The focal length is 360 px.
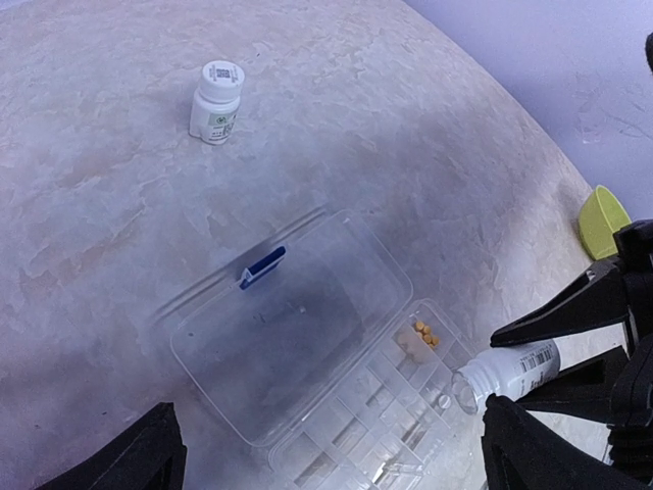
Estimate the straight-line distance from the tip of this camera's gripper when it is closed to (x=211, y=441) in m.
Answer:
0.080

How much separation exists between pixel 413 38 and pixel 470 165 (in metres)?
0.253

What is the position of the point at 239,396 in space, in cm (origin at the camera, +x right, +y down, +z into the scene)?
(-4.1, 7.1, 15.6)

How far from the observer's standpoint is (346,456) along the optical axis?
160 mm

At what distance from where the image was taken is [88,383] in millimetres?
130

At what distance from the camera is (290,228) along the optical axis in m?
0.213

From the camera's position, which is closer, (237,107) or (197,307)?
(197,307)

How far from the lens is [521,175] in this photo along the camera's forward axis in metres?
0.373

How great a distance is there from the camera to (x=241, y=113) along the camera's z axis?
24.4 cm

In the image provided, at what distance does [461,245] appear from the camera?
10.51 inches

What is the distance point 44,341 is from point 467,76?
0.557 metres

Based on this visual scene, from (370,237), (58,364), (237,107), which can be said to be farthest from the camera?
(370,237)

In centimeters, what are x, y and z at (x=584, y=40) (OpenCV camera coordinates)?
(43.3, -34.6, 42.9)

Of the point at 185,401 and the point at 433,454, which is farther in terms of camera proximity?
the point at 433,454

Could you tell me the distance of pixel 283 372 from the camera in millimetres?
170

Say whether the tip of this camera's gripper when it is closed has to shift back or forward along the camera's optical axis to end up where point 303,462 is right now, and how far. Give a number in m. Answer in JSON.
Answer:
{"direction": "forward", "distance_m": 0.057}

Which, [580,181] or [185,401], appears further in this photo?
[580,181]

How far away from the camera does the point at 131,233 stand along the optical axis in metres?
0.172

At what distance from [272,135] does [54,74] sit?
7.17 inches

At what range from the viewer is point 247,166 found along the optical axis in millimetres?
223

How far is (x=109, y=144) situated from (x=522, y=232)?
0.351 metres

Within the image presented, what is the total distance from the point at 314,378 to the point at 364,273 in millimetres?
73

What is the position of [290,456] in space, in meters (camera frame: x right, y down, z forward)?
(-0.018, 0.100, 0.150)

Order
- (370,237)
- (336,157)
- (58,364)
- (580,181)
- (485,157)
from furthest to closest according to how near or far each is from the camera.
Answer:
(580,181)
(485,157)
(336,157)
(370,237)
(58,364)

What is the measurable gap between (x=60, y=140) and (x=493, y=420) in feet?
0.853

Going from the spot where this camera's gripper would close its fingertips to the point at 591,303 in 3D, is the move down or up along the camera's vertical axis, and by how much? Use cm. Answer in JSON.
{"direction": "up", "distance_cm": 2.5}

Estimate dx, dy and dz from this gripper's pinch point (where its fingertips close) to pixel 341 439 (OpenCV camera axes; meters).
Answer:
(0.006, 0.046, 0.069)
